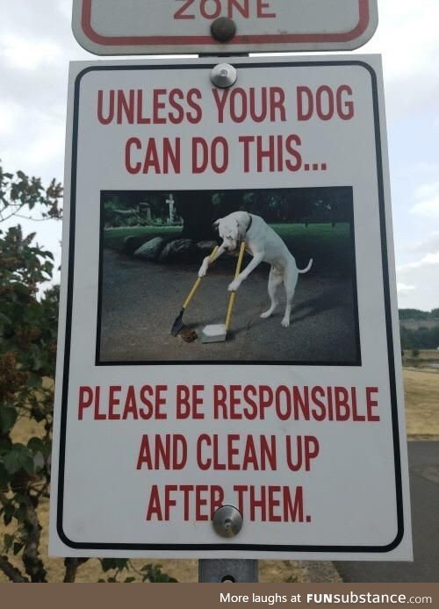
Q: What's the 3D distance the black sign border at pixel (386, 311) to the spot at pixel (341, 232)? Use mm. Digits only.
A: 85
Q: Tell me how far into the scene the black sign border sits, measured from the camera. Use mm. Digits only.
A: 651
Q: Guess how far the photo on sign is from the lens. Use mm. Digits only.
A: 664
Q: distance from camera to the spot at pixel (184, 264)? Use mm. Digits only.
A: 669
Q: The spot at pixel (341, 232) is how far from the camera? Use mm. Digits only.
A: 666
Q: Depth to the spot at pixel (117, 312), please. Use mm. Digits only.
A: 670
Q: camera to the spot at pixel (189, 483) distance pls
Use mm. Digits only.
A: 628
